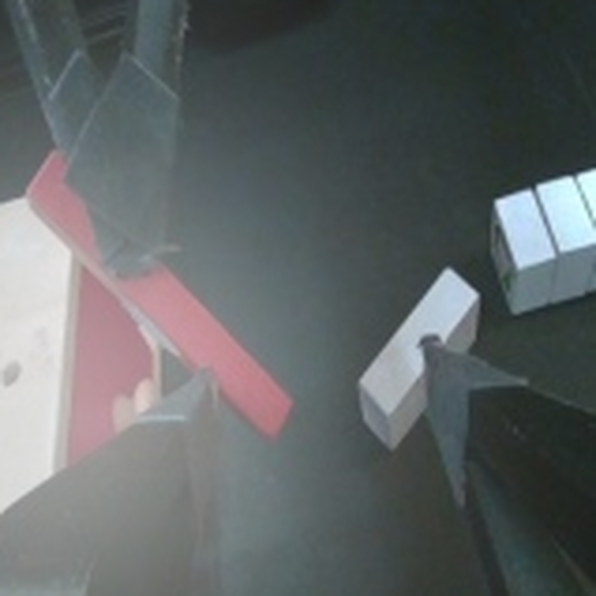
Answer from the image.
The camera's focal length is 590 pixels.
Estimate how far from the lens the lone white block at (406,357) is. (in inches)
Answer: 12.4 inches
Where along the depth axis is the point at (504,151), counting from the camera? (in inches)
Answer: 15.9 inches
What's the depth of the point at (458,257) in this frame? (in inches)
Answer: 14.8 inches
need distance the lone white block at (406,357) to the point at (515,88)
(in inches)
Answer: 8.1 inches
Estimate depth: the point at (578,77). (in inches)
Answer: 16.5 inches
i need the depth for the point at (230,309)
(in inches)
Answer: 15.4 inches
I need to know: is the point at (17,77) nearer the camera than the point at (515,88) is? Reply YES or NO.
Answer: NO
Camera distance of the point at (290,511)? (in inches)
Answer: 13.0 inches
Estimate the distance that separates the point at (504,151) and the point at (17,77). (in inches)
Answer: 16.8 inches
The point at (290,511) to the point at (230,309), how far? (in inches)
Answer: 4.4 inches
